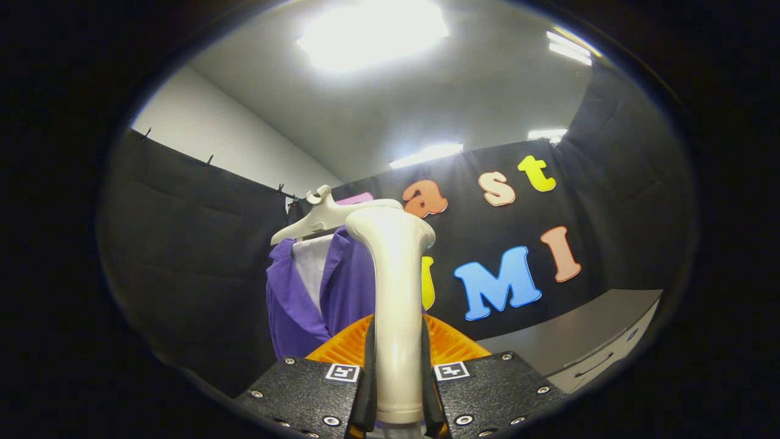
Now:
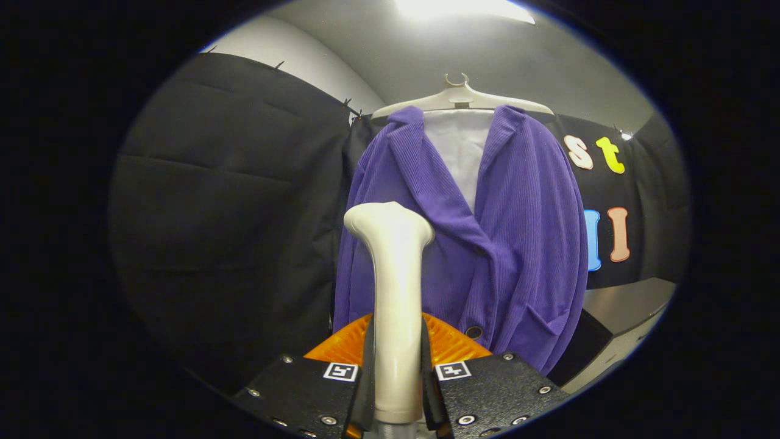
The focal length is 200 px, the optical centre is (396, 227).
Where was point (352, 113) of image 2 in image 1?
[288, 198]
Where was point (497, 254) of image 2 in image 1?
hidden
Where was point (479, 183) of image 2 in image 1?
[321, 305]
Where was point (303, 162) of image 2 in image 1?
[250, 259]
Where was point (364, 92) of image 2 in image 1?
[302, 165]
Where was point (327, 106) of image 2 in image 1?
[263, 197]
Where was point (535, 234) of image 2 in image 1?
hidden
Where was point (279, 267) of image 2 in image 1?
[253, 344]
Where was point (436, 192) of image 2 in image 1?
[297, 314]
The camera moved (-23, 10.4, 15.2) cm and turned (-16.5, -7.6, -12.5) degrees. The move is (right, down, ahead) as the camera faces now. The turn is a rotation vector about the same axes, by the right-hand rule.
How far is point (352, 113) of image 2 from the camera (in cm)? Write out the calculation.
In image 1: (288, 198)
Lens distortion: too large to triangulate
Depth ≈ 112.6 cm
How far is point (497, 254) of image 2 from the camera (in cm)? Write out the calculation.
In image 1: hidden, so can't triangulate
Depth ≈ 20.8 cm
